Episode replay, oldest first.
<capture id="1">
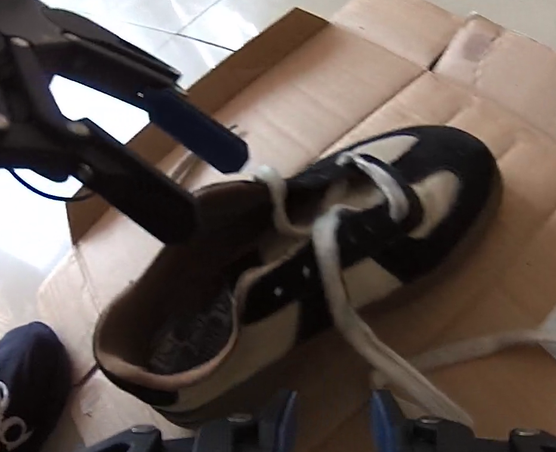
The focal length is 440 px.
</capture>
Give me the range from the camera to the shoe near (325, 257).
About 176 mm.
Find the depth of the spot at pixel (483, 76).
About 299 mm.
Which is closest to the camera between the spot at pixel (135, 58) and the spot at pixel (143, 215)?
The spot at pixel (143, 215).
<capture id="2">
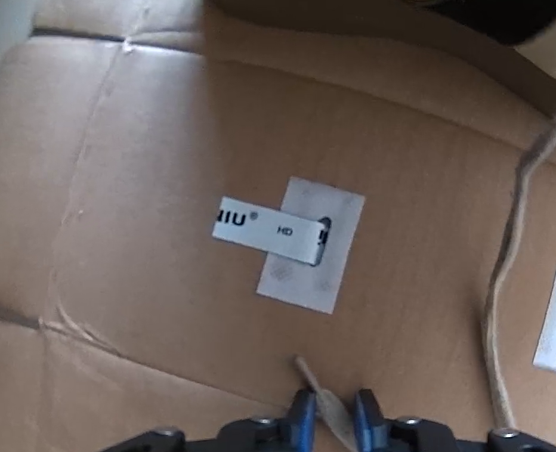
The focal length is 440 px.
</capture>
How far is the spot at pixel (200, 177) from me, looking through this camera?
About 148 mm.
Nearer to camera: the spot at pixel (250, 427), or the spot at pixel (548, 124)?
The spot at pixel (250, 427).
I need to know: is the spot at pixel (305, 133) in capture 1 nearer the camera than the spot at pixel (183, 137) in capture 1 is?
No.
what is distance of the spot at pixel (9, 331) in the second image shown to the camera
About 151 mm.
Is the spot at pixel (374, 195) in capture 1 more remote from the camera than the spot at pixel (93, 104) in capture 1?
No.
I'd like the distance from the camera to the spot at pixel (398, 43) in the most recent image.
About 147 mm.
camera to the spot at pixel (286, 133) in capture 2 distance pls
About 147 mm.
